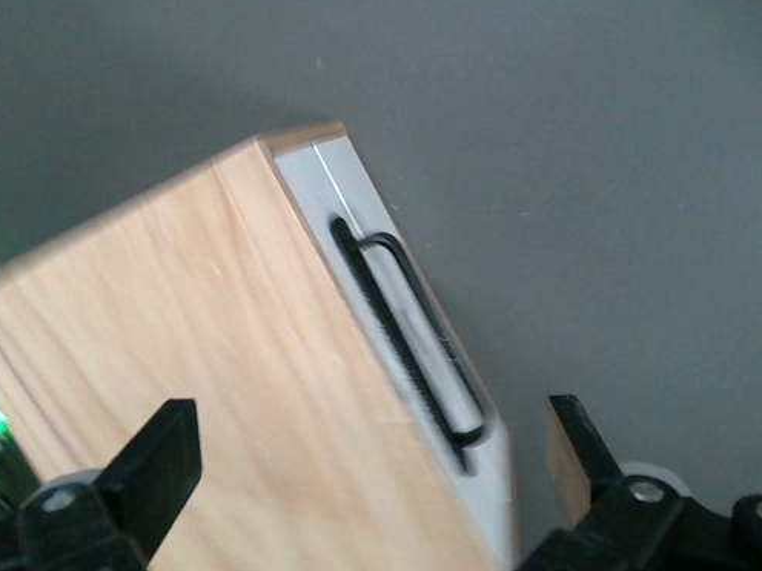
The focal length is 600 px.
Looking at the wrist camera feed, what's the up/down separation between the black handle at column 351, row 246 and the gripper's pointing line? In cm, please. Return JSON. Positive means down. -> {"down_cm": -1.8}
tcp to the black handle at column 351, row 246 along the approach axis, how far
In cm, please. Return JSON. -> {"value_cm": 23.5}
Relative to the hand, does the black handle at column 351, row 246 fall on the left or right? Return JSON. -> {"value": "left"}
